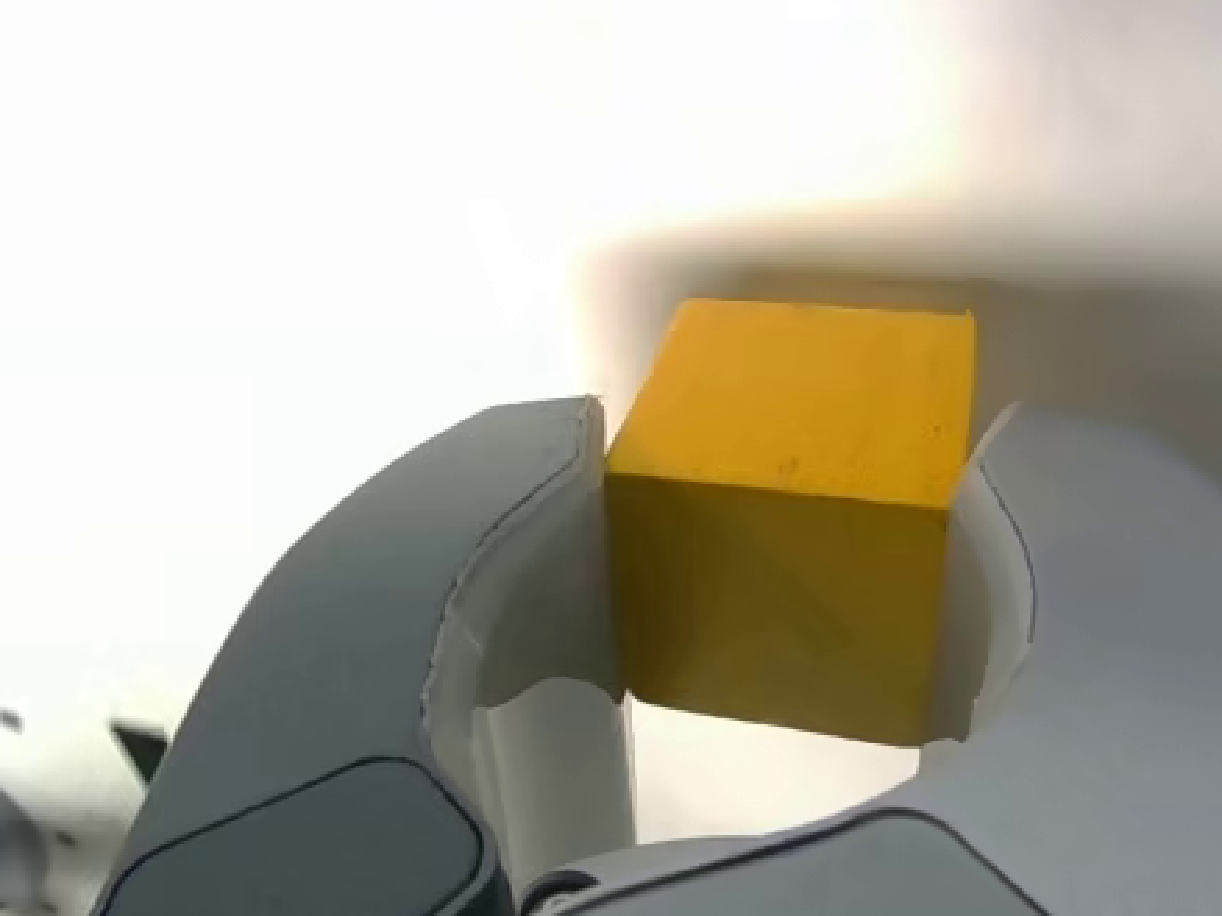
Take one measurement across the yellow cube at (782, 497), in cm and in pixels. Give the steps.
Real span ≈ 5.0 cm
Edges: (752, 720), (809, 303)
Span in pixels = √((809 − 752)² + (720 − 303)²) = 421 px
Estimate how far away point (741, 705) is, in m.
0.121
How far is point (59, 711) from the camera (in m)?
0.318
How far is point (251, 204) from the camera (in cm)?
18.4
